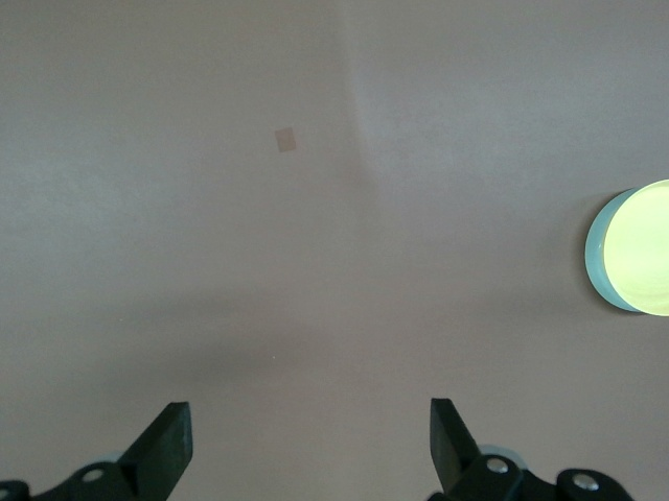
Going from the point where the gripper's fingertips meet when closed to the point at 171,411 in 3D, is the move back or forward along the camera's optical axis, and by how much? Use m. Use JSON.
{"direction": "back", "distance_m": 0.024}

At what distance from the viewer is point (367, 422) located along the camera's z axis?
0.600 m

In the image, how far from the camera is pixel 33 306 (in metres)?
0.569

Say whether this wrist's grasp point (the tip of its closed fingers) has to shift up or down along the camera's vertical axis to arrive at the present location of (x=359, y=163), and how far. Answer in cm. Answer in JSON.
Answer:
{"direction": "up", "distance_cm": 18.8}

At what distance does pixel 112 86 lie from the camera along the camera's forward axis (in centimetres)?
53.5

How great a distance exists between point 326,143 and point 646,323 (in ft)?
1.751

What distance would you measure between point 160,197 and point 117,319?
18.6 centimetres

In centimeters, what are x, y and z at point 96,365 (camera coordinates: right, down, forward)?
(-34.9, 16.1, 58.2)

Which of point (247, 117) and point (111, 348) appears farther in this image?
point (111, 348)

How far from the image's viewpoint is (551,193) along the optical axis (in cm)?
56.4

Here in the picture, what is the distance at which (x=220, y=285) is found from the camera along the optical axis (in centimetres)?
57.1

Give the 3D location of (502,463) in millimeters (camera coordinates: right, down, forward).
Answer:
(42, 54, 103)

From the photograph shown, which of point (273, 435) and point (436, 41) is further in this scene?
point (273, 435)

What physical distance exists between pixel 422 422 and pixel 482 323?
0.173 m

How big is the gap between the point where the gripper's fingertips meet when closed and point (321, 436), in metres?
0.485

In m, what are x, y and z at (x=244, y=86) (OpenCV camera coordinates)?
(-0.125, -0.226, 0.538)

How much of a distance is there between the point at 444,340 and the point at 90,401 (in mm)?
525

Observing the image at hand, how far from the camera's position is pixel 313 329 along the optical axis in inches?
22.87

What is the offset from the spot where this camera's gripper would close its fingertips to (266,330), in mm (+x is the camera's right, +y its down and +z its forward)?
(-92, 46, 416)

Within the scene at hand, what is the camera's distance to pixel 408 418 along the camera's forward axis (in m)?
0.600

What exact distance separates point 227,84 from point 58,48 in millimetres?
224

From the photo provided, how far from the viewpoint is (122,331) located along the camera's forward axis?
576 millimetres

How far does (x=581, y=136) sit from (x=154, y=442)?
62.5 centimetres

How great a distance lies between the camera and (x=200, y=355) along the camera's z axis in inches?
22.94
